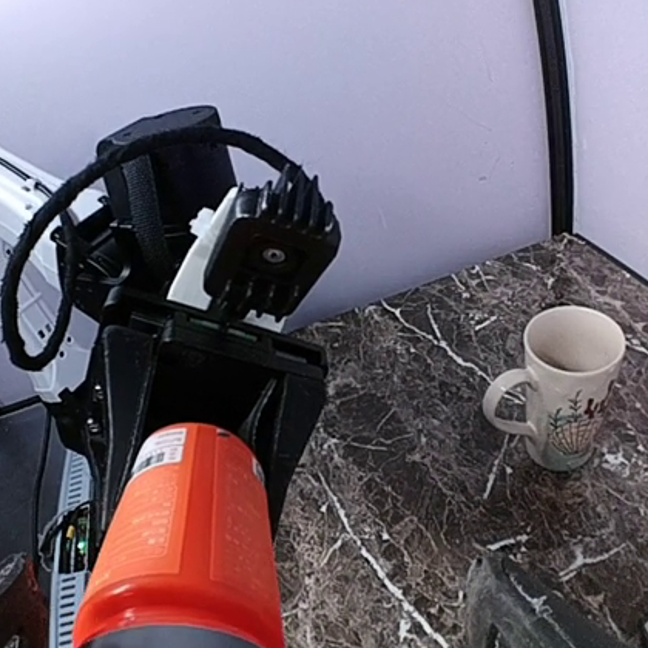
Figure out whether the beige mug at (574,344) lies left or right of the hand.
The beige mug? right.

Please estimate how far the beige mug lies ahead of the gripper tips along its pointing axis. In millimetres, please.
313 millimeters along the approach axis.

